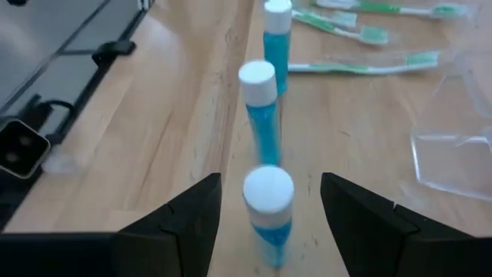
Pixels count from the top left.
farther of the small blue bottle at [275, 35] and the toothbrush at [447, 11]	the toothbrush
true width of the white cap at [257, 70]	0.021 meters
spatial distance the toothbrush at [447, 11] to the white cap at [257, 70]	0.294 meters
